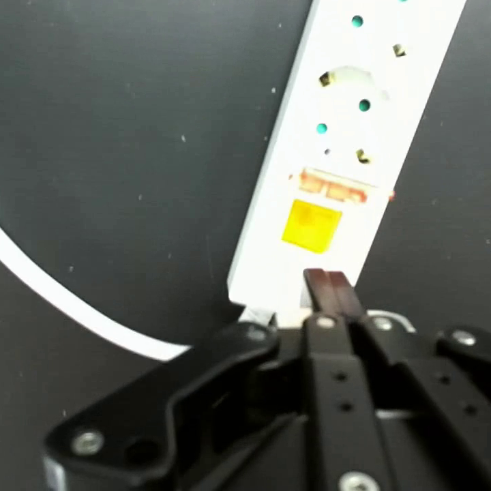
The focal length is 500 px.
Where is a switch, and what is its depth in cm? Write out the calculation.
Position in the image: (311, 226)
Endpoints: (287, 219), (333, 234)
Size in pixels = sqrt((333 - 287)**2 + (234 - 219)**2) = 48 px
Actual size ~ 1.9 cm
Depth = focal length * actual size / size in pixels = 500 * 1.9 / 48 = 19.8 cm
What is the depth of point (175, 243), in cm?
24.1
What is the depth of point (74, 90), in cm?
22.1
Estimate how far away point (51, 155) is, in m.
0.229
